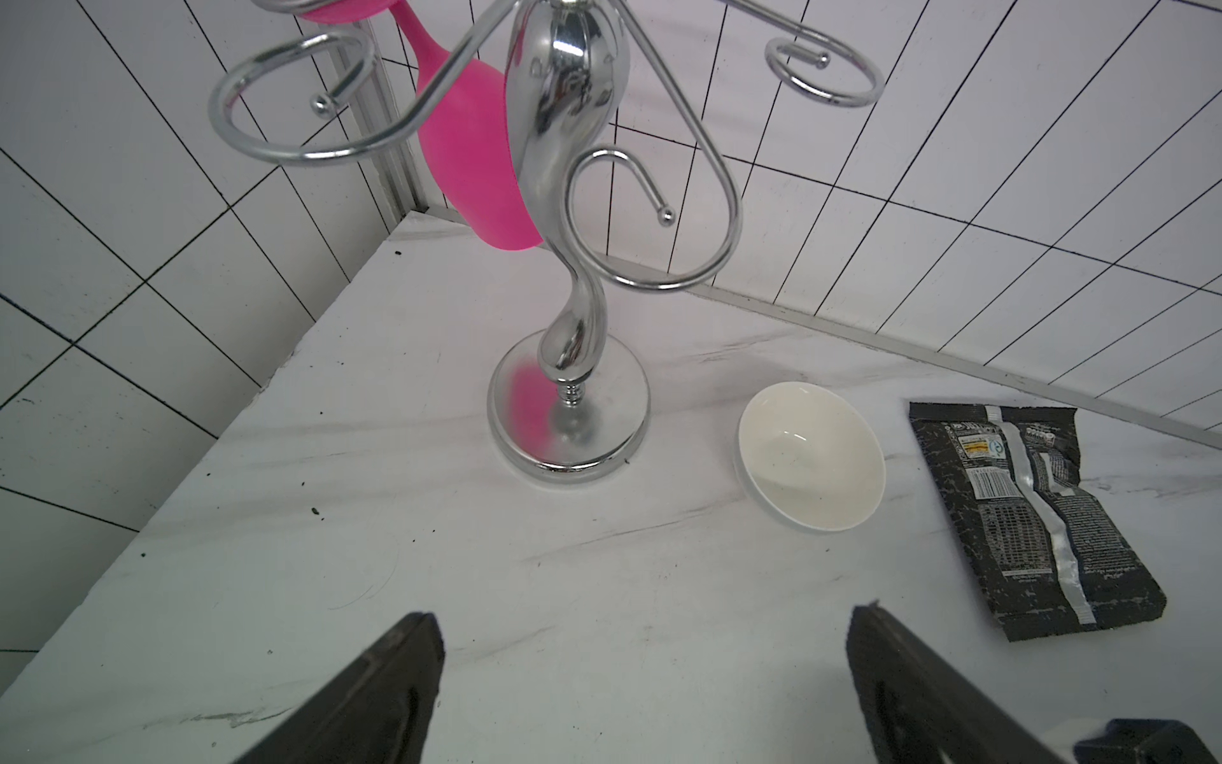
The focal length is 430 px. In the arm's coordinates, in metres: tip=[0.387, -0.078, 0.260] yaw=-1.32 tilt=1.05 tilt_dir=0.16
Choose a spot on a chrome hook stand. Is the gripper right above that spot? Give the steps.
Chrome hook stand: at (570, 388)
Where the gripper would land: (581, 662)
Error right in the image ≈ -0.022 m
Error up in the image ≈ 0.184 m
Image right, in the arm's axes = (cos(yaw), sin(yaw)) = (cos(-1.32), sin(-1.32)) = (0.248, -0.969)
Image up, in the arm's axes = (-sin(yaw), cos(yaw)) = (0.969, 0.248)
Move = error right × image right + error up × image up = -0.022 × (0.248, -0.969) + 0.184 × (0.969, 0.248) = (0.173, 0.067) m
Goal = tip + move = (0.387, -0.078) + (0.173, 0.067) = (0.560, -0.011) m
Length of the move = √(0.173² + 0.067²) = 0.186 m
Lined up (within 0.02 m)? 0.186 ≥ 0.02, so no
